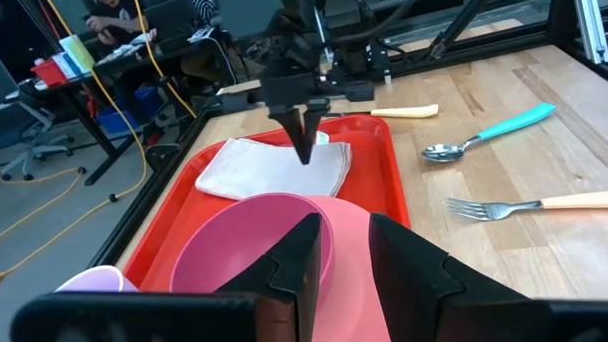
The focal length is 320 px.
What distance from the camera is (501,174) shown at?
385 mm

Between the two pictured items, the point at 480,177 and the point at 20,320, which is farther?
the point at 480,177

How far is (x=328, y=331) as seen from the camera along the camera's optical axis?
286 millimetres

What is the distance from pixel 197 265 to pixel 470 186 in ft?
1.043

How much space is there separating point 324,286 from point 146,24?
2.301m

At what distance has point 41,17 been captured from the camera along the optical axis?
325.9 centimetres

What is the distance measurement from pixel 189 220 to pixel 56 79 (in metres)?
2.358

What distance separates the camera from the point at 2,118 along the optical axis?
334.3 cm

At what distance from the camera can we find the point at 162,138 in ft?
10.069

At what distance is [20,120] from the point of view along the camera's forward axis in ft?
11.007

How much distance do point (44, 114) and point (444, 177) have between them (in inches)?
163.50

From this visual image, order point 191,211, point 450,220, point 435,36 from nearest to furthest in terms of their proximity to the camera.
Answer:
point 450,220, point 191,211, point 435,36

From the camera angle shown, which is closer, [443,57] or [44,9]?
[443,57]

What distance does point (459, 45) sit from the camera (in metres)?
0.656

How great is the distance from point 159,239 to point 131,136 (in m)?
3.219

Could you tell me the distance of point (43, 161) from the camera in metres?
3.508

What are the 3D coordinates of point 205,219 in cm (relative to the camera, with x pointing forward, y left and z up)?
(47.3, 14.4, -7.1)

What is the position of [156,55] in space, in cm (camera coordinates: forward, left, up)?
(196.1, 89.5, 70.0)

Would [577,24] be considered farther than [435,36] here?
No

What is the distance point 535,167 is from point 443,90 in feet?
0.786

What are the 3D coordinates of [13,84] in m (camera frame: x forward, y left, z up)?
(3.184, 2.868, 0.853)

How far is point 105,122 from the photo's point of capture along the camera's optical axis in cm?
323.7

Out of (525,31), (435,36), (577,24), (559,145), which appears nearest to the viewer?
(559,145)
